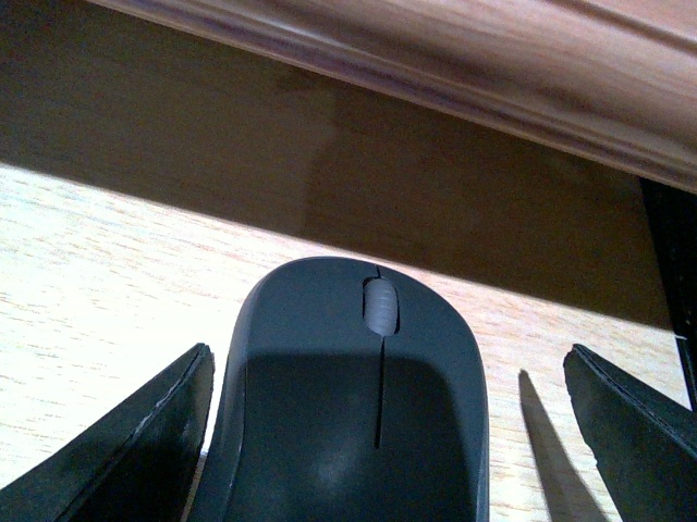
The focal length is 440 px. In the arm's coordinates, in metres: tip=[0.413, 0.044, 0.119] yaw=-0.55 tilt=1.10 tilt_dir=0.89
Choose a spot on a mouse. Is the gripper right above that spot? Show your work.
Mouse: at (349, 413)
Going straight down, the gripper lands at: (382, 363)
Offset right in the image: about -0.010 m
Offset up in the image: about -0.014 m
Image right, in the arm's axes = (cos(yaw), sin(yaw)) = (cos(-0.55), sin(-0.55)) = (0.853, -0.523)
Image up, in the arm's axes = (-sin(yaw), cos(yaw)) = (0.523, 0.853)
Move = offset right * image right + offset up * image up = -0.010 * (0.853, -0.523) + (-0.014) * (0.523, 0.853) = (-0.016, -0.007) m
Target = tip + move = (0.413, 0.044) + (-0.016, -0.007) = (0.397, 0.037) m
Length of the move = sqrt((-0.016)^2 + (-0.007)^2) = 0.017 m
Lined up (within 0.02 m)? 0.017 < 0.02, so yes
